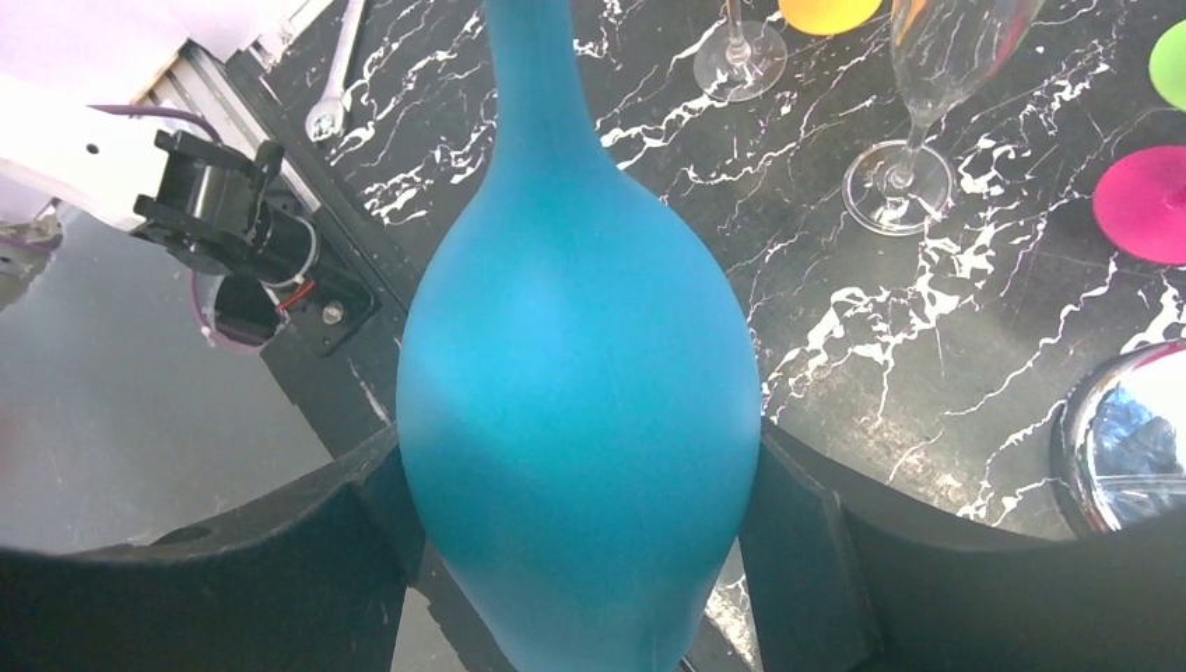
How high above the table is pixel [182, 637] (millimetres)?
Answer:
~362 millimeters
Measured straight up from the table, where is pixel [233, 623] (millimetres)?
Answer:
~355 millimeters
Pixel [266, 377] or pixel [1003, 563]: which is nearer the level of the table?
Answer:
Pixel [266, 377]
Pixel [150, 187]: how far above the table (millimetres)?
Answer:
~156 millimeters
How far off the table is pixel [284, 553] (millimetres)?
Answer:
~347 millimeters
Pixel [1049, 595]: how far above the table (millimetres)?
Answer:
~352 millimeters
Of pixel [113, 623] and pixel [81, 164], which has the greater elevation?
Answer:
Pixel [113, 623]
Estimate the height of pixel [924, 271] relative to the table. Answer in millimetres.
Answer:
~0 millimeters
